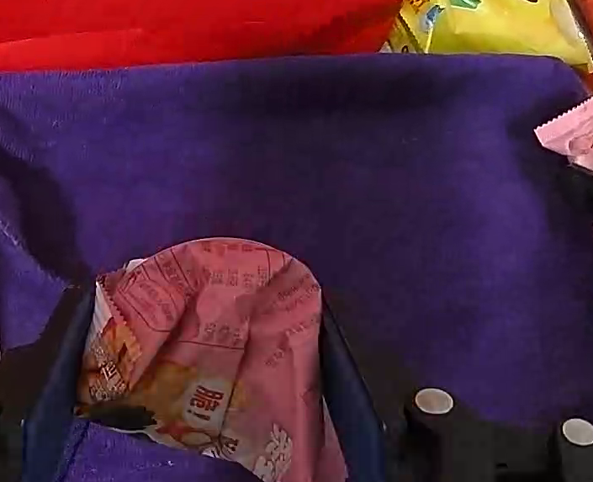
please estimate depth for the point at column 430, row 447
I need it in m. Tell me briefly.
Estimated at 0.074 meters.
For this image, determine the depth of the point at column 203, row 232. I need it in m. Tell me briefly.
Maybe 0.198 meters.
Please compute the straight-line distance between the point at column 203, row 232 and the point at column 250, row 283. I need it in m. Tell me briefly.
Straight line: 0.094 meters.
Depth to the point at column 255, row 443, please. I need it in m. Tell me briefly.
Maybe 0.105 meters.
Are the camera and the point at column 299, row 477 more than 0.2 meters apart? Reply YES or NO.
NO
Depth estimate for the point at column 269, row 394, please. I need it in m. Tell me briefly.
0.104 meters.
